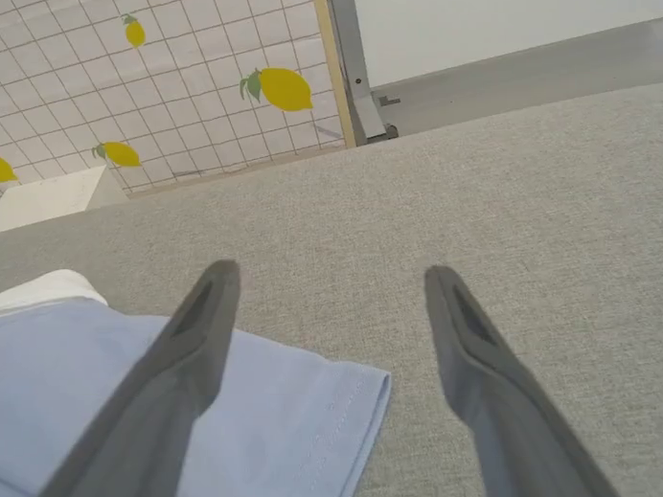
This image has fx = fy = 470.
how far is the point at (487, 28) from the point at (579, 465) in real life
Approx. 104.3 centimeters.
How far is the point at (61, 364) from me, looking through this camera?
Approx. 22.7 centimeters.
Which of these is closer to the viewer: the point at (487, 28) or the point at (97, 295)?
The point at (97, 295).
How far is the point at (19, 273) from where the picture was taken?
Approx. 32.9 centimeters.
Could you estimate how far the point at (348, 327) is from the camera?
Approx. 23.2 centimeters.
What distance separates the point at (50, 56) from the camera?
Approx. 73.3 centimeters.
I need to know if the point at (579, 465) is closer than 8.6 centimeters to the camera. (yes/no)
Yes.
